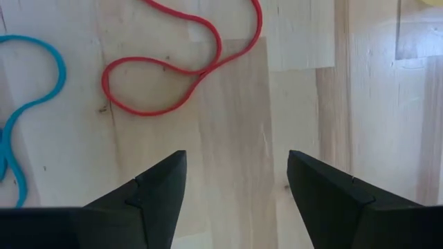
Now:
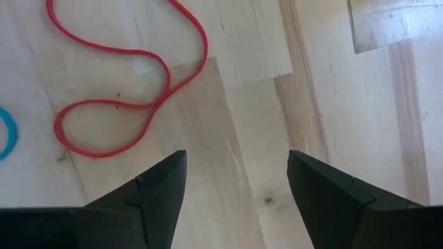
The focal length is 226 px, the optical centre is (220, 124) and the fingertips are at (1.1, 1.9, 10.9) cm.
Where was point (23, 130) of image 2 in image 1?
[71, 76]
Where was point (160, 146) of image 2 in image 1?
[198, 116]
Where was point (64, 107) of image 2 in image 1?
[114, 60]
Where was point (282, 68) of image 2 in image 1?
[325, 60]
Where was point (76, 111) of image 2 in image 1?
[125, 65]
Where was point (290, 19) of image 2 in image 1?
[341, 15]
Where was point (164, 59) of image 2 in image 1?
[218, 30]
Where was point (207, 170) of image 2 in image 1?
[236, 149]
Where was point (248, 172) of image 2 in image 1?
[274, 157]
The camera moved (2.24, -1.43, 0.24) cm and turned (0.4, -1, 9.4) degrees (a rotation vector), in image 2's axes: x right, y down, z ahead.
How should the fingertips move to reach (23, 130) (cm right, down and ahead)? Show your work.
Match in image 1: (71, 76)
Lens distortion: small
Without the rotation = (71, 76) rotated by (-0.4, 1, -9.4) degrees = (71, 103)
Parallax in x = 71 − 23 = 48 px
Pixels from centre = 71 − 220 = -149 px
Depth = (focal length × move right − pixels from centre × move ahead) / parallax = (226 × 2.24 − (-149) × 0.24) / 48 = (506.24 − (-35.76)) / 48 = 542 / 48 = 11.3 cm
Right of the camera = (x − centre x) × depth / focal length = (23 − 220) × 11.3 / 226 = -9.9 cm
Down from the camera = (y − centre y) × depth / focal length = (130 − 124) × 11.3 / 226 = 0.3 cm
Offset = (right, down, depth) − fingertips = (-9.9, 0.3, 11.3) − (1.1, 1.9, 10.9) = (-11.0, -1.6, 0.4) cm
Between the fingers? no
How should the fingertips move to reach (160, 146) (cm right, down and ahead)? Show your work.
Match in image 1: (198, 116)
Lens distortion: small
Without the rotation = (198, 116) rotated by (-0.4, 1, -9.4) degrees = (201, 121)
Parallax in x = 201 − 160 = 41 px
Pixels from centre = 201 − 220 = -19 px
Depth = (focal length × move right − pixels from centre × move ahead) / parallax = (226 × 2.24 − (-19) × 0.24) / 41 = (506.24 − (-4.56)) / 41 = 510.8 / 41 = 12.5 cm
Right of the camera = (x − centre x) × depth / focal length = (160 − 220) × 12.5 / 226 = -3.3 cm
Down from the camera = (y − centre y) × depth / focal length = (146 − 124) × 12.5 / 226 = 1.2 cm
Offset = (right, down, depth) − fingertips = (-3.3, 1.2, 12.5) − (1.1, 1.9, 10.9) = (-4.4, -0.7, 1.6) cm
Between the fingers? no
